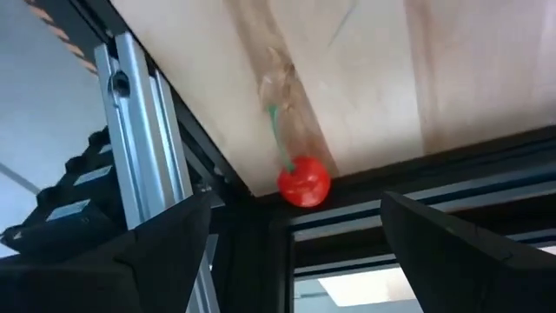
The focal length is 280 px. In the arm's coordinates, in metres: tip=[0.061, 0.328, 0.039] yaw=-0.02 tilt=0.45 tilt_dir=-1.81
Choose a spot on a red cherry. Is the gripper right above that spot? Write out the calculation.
Red cherry: pixel (303, 182)
Where the gripper would land: (307, 132)
Offset right in the picture ≈ -0.001 m
Offset up in the picture ≈ -0.023 m
Picture right, in the arm's axes = (cos(yaw), sin(yaw)) = (cos(-0.02), sin(-0.02)) = (1.000, -0.020)
Picture up, in the arm's axes = (-sin(yaw), cos(yaw)) = (0.020, 1.000)
Move = offset right · picture right + offset up · picture up = -0.001 · (1.000, -0.020) + (-0.023) · (0.020, 1.000) = (-0.001, -0.023) m
Target = tip + move = (0.061, 0.328) + (-0.001, -0.023) = (0.060, 0.305) m
Length of the move = √((-0.001)² + (-0.023)²) = 0.023 m
Lined up (within 0.02 m)? 0.023 ≥ 0.02, so no
